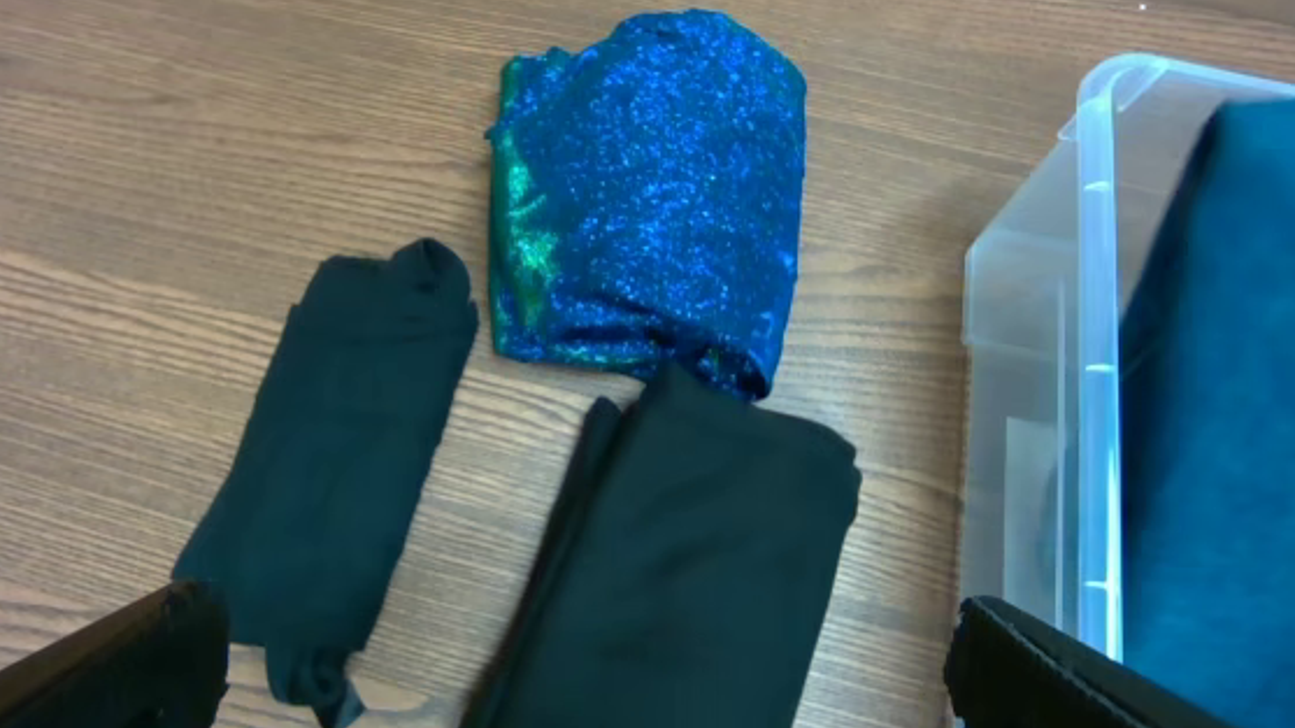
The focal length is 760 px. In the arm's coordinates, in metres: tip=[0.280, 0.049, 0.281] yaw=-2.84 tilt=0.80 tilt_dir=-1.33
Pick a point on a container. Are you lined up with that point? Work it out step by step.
Container: pixel (1056, 259)
Spot straight below the gripper: (548, 625)
Gap right in the picture ~ 0.224 m
Gap up in the picture ~ 0.155 m
Picture right, in the arm's axes = (cos(yaw), sin(yaw)) = (cos(-2.84), sin(-2.84)) = (-0.955, -0.297)
Picture up, in the arm's axes = (-sin(yaw), cos(yaw)) = (0.297, -0.955)
Move = gap right * picture right + gap up * picture up = 0.224 * (-0.955, -0.297) + 0.155 * (0.297, -0.955) = (-0.168, -0.215) m
Goal = tip + move = (0.280, 0.049) + (-0.168, -0.215) = (0.112, -0.166) m
Length of the move = sqrt((-0.168)**2 + (-0.215)**2) = 0.273 m
Lined up (within 0.02 m)? 0.273 >= 0.02, so no
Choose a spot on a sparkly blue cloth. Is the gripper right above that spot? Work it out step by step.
Sparkly blue cloth: pixel (647, 133)
Spot straight below the gripper: (548, 625)
Gap right in the picture ~ 0.044 m
Gap up in the picture ~ 0.232 m
Picture right, in the arm's axes = (cos(yaw), sin(yaw)) = (cos(-2.84), sin(-2.84)) = (-0.955, -0.297)
Picture up, in the arm's axes = (-sin(yaw), cos(yaw)) = (0.297, -0.955)
Move = gap right * picture right + gap up * picture up = 0.044 * (-0.955, -0.297) + 0.232 * (0.297, -0.955) = (0.027, -0.235) m
Goal = tip + move = (0.280, 0.049) + (0.027, -0.235) = (0.307, -0.186) m
Length of the move = sqrt(0.027**2 + (-0.235)**2) = 0.237 m
Lined up (within 0.02 m)? 0.237 >= 0.02, so no
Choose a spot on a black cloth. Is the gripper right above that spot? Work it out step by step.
Black cloth: pixel (301, 531)
Spot straight below the gripper: (548, 625)
Gap right in the picture ~ -0.115 m
Gap up in the picture ~ 0.040 m
Picture right, in the arm's axes = (cos(yaw), sin(yaw)) = (cos(-2.84), sin(-2.84)) = (-0.955, -0.297)
Picture up, in the arm's axes = (-sin(yaw), cos(yaw)) = (0.297, -0.955)
Move = gap right * picture right + gap up * picture up = -0.115 * (-0.955, -0.297) + 0.040 * (0.297, -0.955) = (0.122, -0.004) m
Goal = tip + move = (0.280, 0.049) + (0.122, -0.004) = (0.402, 0.045) m
Length of the move = sqrt(0.122**2 + (-0.004)**2) = 0.122 m
Lined up (within 0.02 m)? 0.122 >= 0.02, so no
